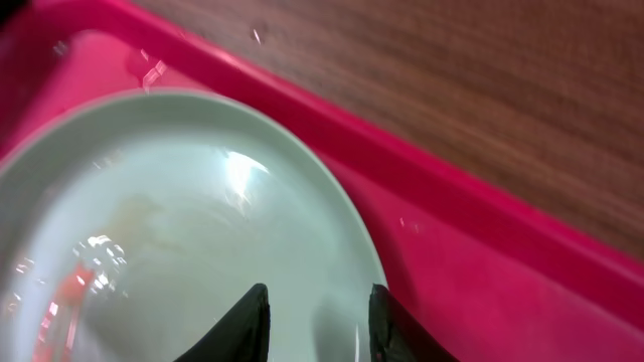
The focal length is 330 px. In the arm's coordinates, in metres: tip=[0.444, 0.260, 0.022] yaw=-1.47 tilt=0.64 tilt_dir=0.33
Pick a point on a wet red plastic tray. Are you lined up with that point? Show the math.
Wet red plastic tray: at (521, 293)
Going straight down, the gripper lands at: (329, 288)
Error right in the picture ≈ 0.064 m
Error up in the picture ≈ 0.001 m
Picture right, in the arm's axes = (cos(yaw), sin(yaw)) = (cos(-1.47), sin(-1.47)) = (0.101, -0.995)
Picture up, in the arm's axes = (-sin(yaw), cos(yaw)) = (0.995, 0.101)
Move = error right × picture right + error up × picture up = 0.064 × (0.101, -0.995) + 0.001 × (0.995, 0.101) = (0.007, -0.064) m
Goal = tip + move = (0.444, 0.260) + (0.007, -0.064) = (0.451, 0.196) m
Distance to move = √(0.007² + (-0.064)²) = 0.064 m
Lined up (within 0.02 m)? 0.064 ≥ 0.02, so no
